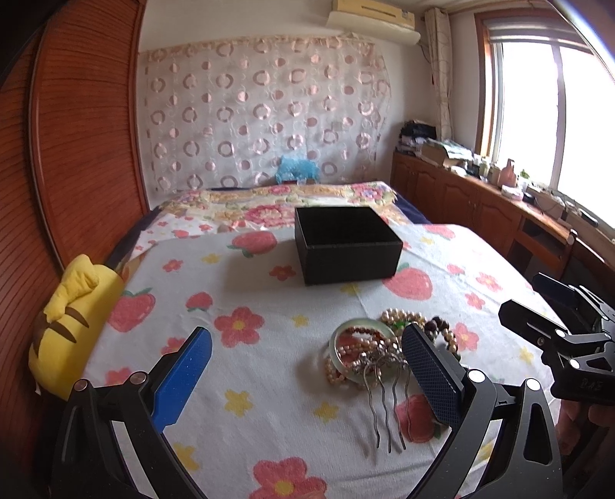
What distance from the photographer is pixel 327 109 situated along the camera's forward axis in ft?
5.83

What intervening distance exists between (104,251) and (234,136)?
150.5 centimetres

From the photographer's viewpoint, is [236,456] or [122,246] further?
[122,246]

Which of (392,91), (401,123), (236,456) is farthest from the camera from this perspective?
(401,123)

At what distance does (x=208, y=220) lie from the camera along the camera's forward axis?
107.1 centimetres

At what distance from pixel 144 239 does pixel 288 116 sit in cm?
162.7

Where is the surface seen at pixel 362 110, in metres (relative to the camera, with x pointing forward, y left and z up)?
(1.788, -0.503, 1.371)

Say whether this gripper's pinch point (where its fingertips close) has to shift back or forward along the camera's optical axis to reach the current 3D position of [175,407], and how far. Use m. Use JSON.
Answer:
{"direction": "back", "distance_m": 0.067}

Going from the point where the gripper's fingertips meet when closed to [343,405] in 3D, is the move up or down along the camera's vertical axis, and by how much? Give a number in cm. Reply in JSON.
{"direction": "down", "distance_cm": 8.6}

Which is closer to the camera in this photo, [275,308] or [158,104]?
[275,308]

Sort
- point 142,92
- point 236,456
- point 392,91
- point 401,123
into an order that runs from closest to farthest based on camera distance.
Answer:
point 236,456 → point 142,92 → point 392,91 → point 401,123

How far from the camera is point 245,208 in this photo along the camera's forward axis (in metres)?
1.23

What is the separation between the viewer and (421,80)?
165.2cm

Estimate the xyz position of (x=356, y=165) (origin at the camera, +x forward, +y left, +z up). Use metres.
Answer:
(2.089, -0.465, 0.910)

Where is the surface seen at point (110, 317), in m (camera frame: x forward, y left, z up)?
(0.224, 0.258, -0.074)

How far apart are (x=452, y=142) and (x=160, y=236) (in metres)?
2.17

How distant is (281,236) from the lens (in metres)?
0.40

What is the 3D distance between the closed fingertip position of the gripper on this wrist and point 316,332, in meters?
0.11

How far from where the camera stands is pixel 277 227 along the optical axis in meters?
1.04

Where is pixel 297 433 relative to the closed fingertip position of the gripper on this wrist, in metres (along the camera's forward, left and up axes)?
(0.018, 0.007, -0.099)

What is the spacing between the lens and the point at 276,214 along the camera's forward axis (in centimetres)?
116.4

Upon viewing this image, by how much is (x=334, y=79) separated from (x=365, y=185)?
1113 mm

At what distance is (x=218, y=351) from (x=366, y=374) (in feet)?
0.46

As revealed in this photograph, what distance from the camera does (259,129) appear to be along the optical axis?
5.867 ft

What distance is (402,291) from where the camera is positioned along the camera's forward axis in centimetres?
29.2

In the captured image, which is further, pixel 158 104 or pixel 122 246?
pixel 158 104

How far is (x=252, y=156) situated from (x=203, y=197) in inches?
33.43
